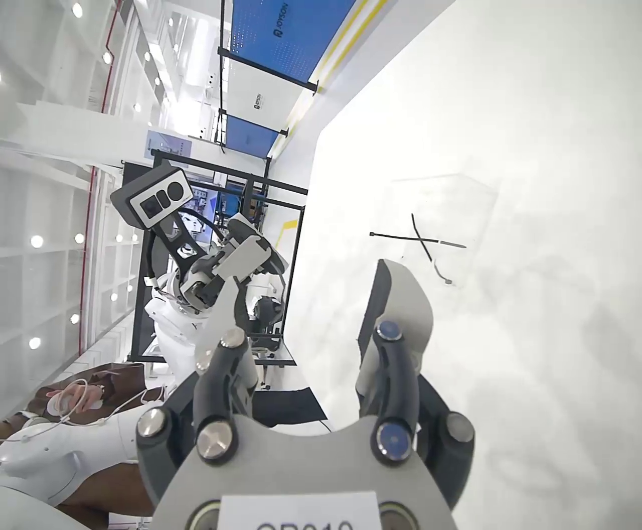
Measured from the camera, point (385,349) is 0.072 meters away.
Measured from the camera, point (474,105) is 0.235 meters away.
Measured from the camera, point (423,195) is 0.286 meters away.
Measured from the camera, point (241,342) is 0.075 meters away.
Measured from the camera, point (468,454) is 0.058 meters away.
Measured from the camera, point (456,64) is 0.262 meters away.
